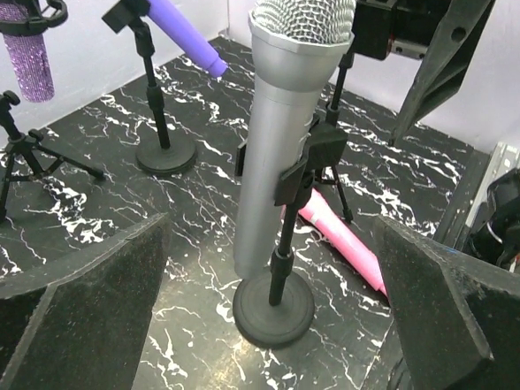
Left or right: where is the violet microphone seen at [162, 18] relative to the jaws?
left

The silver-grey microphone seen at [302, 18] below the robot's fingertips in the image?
no

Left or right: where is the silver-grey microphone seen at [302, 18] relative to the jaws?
right

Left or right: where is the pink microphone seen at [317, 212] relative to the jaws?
right

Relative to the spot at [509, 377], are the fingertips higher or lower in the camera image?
higher

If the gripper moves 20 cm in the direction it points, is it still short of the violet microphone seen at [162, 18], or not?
yes

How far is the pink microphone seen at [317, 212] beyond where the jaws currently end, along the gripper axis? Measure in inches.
8.8 in

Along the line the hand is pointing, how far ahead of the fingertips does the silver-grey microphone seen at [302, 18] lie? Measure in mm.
63 mm

